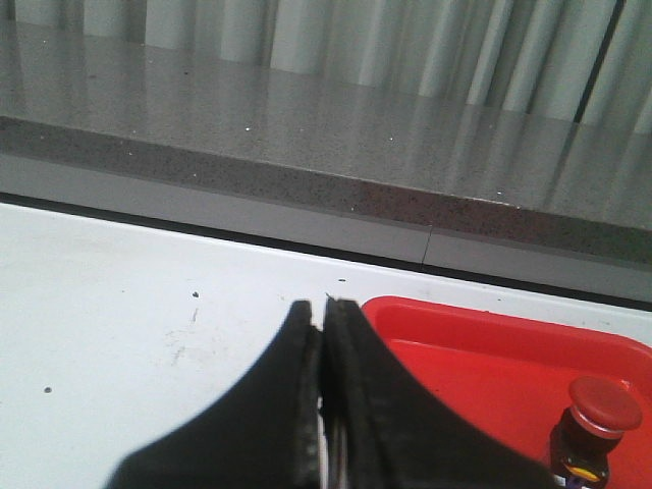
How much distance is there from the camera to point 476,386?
39.5 cm

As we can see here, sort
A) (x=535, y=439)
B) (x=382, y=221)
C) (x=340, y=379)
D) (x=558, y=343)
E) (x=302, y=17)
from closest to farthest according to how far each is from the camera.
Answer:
(x=340, y=379) → (x=535, y=439) → (x=558, y=343) → (x=382, y=221) → (x=302, y=17)

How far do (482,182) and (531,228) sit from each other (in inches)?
3.14

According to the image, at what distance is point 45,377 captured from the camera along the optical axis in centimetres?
33.2

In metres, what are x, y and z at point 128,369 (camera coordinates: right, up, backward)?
(-0.138, -0.103, -0.351)

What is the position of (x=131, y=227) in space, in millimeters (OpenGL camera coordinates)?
(-209, -6, -539)

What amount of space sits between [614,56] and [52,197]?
42.87 inches

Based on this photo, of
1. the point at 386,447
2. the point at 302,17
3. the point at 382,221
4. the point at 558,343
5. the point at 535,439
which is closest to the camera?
the point at 386,447

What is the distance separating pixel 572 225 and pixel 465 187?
113 millimetres

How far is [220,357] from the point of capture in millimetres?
378

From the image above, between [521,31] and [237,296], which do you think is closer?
[237,296]

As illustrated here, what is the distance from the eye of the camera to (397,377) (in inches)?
3.30

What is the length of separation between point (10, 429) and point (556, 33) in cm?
115.0

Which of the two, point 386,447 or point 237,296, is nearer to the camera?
point 386,447

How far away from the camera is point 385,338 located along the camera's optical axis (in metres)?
0.428

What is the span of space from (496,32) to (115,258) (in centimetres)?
89.6

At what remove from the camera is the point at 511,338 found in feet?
1.407

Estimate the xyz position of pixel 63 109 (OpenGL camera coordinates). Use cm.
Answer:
(-29.2, 12.5, -55.9)

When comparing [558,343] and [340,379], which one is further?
[558,343]

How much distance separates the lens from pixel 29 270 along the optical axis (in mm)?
438

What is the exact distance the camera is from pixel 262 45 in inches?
43.69

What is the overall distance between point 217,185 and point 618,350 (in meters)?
0.403

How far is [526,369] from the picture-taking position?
0.426 meters
